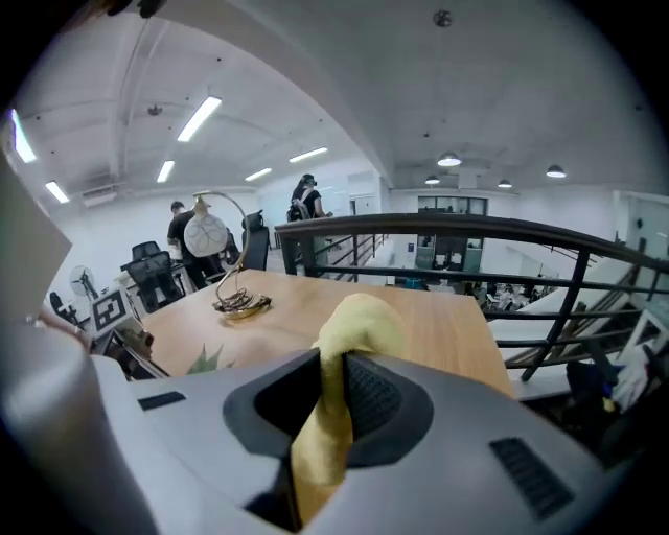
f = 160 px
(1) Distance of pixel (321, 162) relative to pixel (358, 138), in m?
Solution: They're about 3.286 m apart.
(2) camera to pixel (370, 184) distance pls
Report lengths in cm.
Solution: It's about 439.4 cm away.
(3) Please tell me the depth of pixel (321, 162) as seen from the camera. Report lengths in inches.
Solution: Pixel (321, 162) sits about 181.3 in away.
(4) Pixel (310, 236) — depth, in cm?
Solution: Pixel (310, 236) sits about 76.0 cm away.
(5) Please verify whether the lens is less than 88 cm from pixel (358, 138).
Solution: No.
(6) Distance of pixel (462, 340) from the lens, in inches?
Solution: Approximately 11.5 in.
